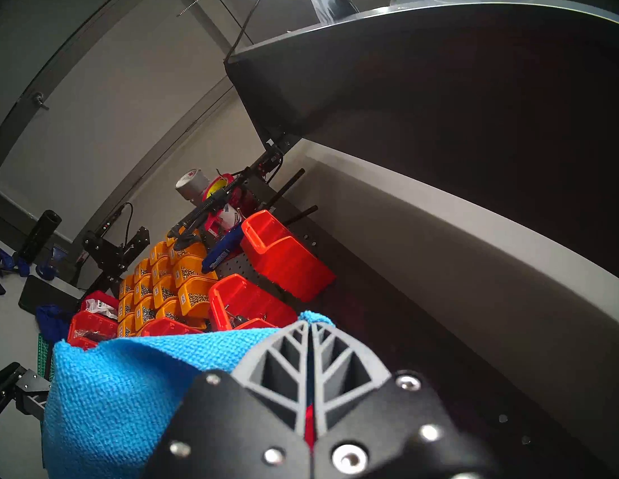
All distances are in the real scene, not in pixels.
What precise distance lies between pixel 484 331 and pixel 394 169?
0.34 metres

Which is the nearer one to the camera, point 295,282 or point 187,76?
point 295,282

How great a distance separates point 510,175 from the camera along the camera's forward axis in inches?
11.89

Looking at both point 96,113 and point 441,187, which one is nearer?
point 441,187

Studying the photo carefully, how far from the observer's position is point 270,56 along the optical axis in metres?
0.53

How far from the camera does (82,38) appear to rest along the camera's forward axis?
1478 mm

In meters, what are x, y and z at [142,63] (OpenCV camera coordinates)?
(-1.217, -1.294, 1.778)

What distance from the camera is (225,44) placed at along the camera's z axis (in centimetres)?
200.0

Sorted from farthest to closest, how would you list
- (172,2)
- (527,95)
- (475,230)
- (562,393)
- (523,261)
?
(172,2) → (475,230) → (523,261) → (562,393) → (527,95)

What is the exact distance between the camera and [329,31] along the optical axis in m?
0.34

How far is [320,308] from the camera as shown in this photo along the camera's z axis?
469 mm

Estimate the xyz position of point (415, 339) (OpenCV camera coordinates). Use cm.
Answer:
(14.6, 13.6, 36.1)

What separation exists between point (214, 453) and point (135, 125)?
2485 millimetres

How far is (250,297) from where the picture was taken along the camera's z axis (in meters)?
0.42

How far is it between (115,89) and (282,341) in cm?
245.4

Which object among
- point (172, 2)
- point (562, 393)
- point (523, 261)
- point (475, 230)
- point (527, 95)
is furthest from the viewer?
point (172, 2)

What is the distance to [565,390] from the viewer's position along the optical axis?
0.975ft

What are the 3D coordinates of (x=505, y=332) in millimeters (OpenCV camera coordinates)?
(311, 145, 392)

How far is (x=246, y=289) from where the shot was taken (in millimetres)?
411

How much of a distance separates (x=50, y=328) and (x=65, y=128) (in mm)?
1862

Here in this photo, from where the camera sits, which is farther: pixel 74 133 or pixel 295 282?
pixel 74 133

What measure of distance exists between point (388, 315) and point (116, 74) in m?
2.39

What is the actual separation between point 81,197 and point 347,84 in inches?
95.32
